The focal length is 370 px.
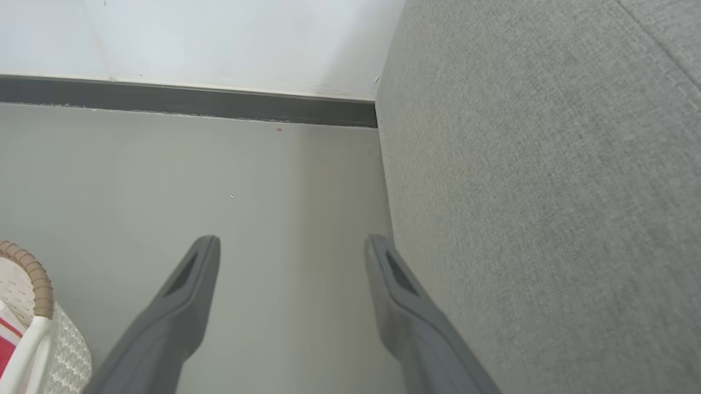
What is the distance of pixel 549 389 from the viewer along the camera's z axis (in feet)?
0.443

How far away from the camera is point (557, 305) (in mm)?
142

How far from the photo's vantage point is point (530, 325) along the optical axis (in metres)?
0.151

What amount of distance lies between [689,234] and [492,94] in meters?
0.123

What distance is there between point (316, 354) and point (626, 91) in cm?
31.8

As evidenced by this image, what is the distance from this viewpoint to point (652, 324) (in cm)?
11.4

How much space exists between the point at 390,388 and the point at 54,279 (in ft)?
1.245

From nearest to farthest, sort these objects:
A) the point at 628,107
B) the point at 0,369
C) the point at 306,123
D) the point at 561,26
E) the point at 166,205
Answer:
the point at 628,107 < the point at 561,26 < the point at 0,369 < the point at 166,205 < the point at 306,123

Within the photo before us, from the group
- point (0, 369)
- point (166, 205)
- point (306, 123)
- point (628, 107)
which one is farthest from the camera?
point (306, 123)

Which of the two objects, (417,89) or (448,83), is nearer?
(448,83)

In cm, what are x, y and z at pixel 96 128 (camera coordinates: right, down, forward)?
(-37.0, -10.2, 49.9)

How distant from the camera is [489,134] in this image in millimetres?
208

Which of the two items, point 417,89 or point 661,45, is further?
point 417,89

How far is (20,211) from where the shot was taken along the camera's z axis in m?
0.392

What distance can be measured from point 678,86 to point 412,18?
10.65 inches

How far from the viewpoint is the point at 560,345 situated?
0.136 meters

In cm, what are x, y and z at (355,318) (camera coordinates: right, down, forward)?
(0.6, 13.2, 38.9)

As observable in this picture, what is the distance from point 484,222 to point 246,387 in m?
0.271

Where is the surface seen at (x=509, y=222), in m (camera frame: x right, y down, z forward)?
(0.074, 0.012, 0.178)

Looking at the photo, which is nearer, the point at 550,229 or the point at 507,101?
the point at 550,229

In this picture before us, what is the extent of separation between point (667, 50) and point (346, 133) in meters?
0.448

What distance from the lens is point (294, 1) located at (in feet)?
1.473

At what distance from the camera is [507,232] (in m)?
0.177
